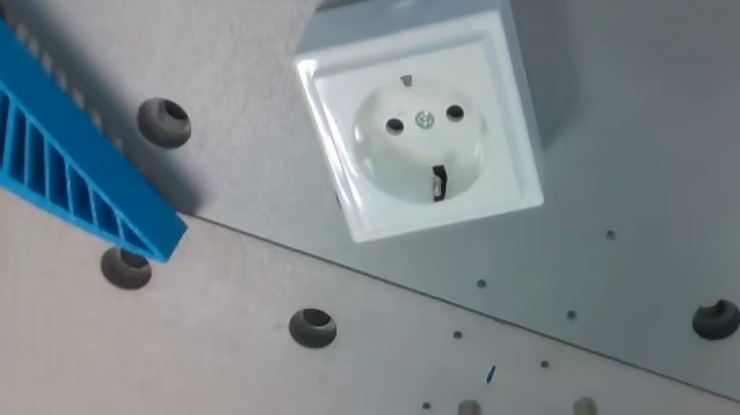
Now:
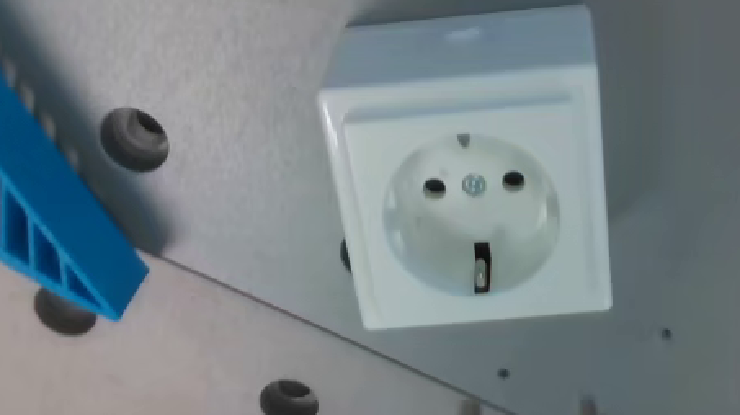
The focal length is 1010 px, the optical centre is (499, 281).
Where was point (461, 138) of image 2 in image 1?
[404, 79]
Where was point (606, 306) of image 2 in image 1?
[539, 202]
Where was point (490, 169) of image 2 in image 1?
[435, 105]
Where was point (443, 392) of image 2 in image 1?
[436, 305]
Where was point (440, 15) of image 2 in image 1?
out of view
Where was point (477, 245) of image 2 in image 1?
[435, 168]
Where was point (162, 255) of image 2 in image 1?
[196, 214]
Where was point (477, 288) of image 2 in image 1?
[435, 197]
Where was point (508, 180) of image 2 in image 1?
[451, 113]
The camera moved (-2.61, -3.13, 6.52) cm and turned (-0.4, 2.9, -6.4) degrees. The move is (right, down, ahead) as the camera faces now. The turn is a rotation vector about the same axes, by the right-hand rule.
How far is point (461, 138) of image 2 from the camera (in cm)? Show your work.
In image 1: (404, 79)
Lens distortion: small
Corrected for the turn = (404, 79) rotated by (0.4, -2.9, 6.4) degrees = (376, 58)
Parallax in x = 376 - 461 = -85 px
Pixels from centre = 376 - 499 = -123 px
Depth = (focal length * move right - pixels from centre * move ahead) / parallax = (1010 * (-2.61) - (-123) * 6.52) / (-85) = (-2636.1 - (-801.96)) / (-85) = -1834.14 / (-85) = 21.6 cm
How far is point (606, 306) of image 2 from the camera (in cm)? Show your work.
In image 1: (539, 202)
Lens distortion: small
Corrected for the turn = (539, 202) rotated by (0.4, -2.9, 6.4) degrees = (497, 197)
Parallax in x = 497 - 606 = -109 px
Pixels from centre = 497 - 499 = -2 px
Depth = (focal length * move right - pixels from centre * move ahead) / parallax = (1010 * (-2.61) - (-2) * 6.52) / (-109) = (-2636.1 - (-13.04)) / (-109) = -2623.06 / (-109) = 24.1 cm
